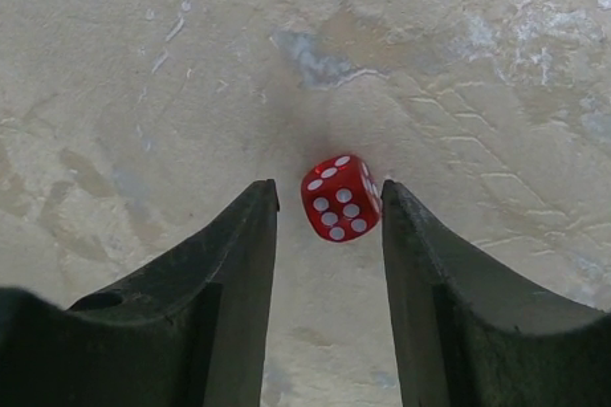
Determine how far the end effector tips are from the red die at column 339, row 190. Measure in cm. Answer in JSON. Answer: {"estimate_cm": 1.0}
